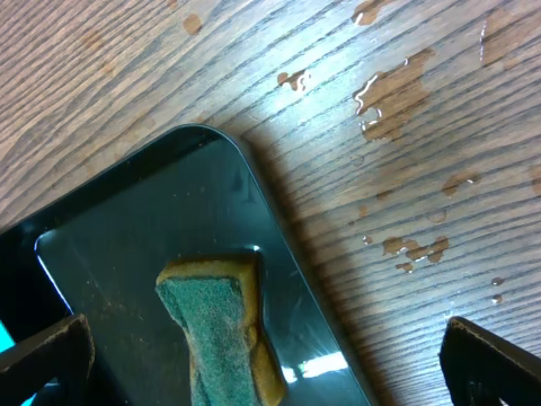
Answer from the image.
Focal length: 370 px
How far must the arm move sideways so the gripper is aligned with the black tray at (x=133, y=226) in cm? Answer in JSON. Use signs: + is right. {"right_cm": -8.1}
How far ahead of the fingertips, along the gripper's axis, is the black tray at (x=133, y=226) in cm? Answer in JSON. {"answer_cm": 12.4}
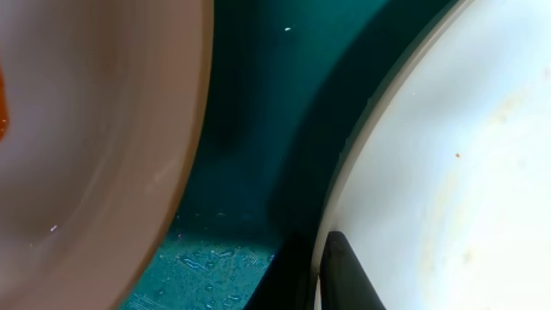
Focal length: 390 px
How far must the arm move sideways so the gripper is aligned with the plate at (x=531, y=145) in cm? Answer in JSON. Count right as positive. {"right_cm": 5.7}
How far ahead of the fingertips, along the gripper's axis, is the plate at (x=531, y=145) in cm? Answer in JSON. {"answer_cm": 1.7}
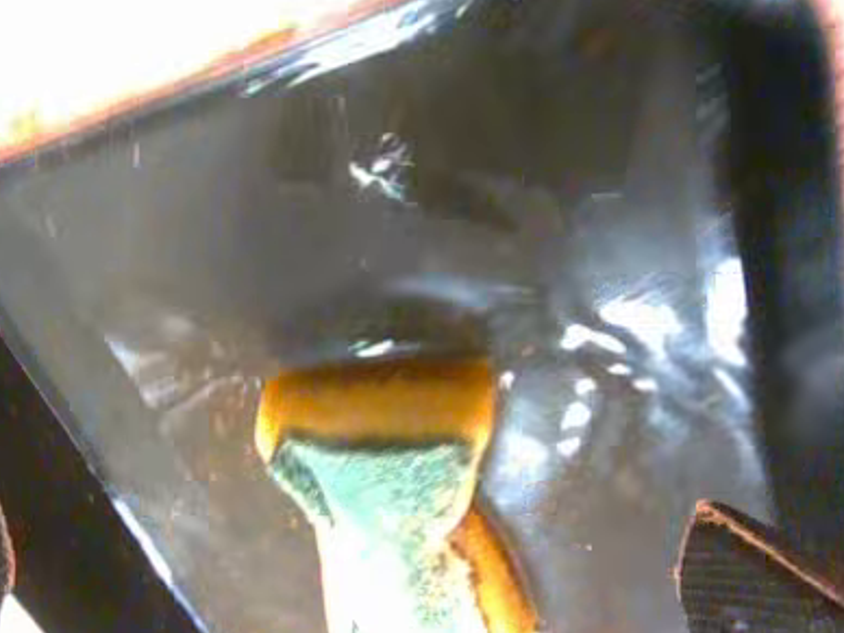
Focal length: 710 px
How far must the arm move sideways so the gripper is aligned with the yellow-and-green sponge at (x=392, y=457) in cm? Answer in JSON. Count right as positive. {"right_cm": 1.1}
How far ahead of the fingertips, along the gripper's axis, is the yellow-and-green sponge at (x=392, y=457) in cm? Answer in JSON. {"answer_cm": 4.7}
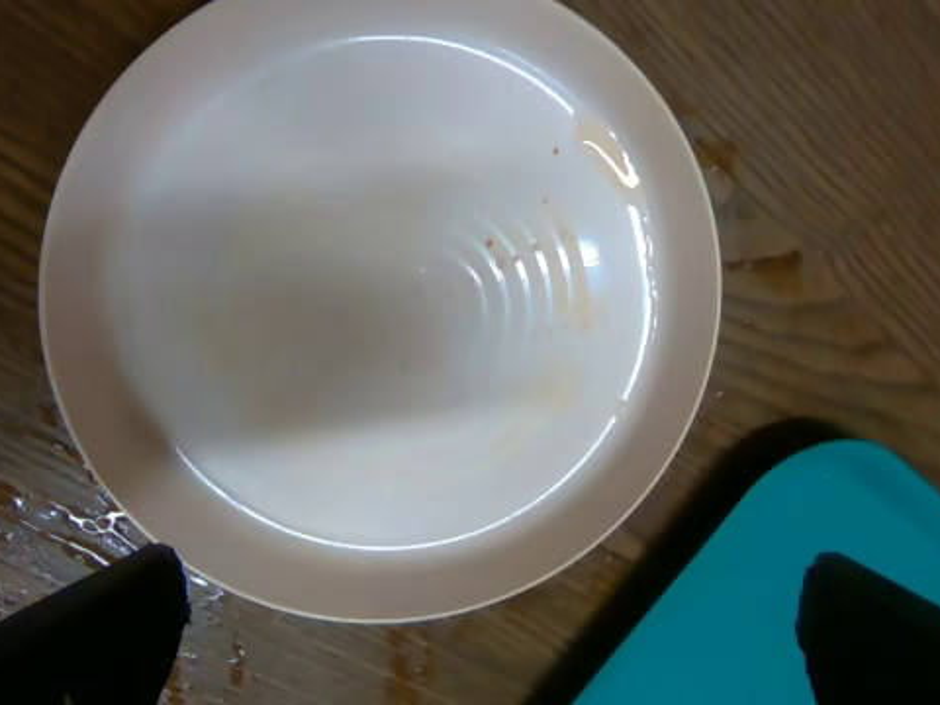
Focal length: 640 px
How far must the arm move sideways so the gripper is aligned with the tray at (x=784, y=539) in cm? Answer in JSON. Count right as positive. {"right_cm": 12.3}
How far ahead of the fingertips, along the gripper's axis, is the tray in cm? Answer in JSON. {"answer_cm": 13.4}
